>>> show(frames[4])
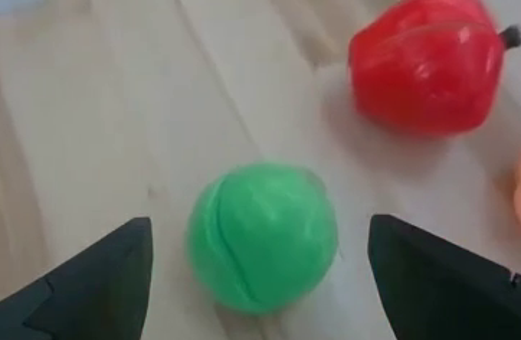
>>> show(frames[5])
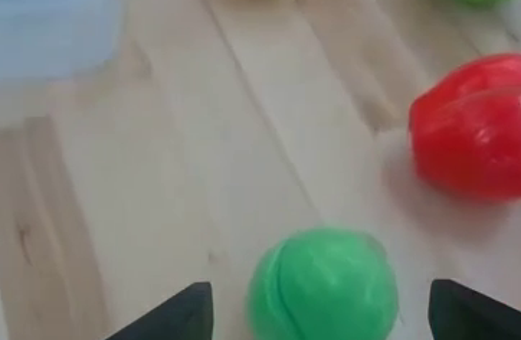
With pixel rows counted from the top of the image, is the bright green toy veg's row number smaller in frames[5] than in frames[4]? no
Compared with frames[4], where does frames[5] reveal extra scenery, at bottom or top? top
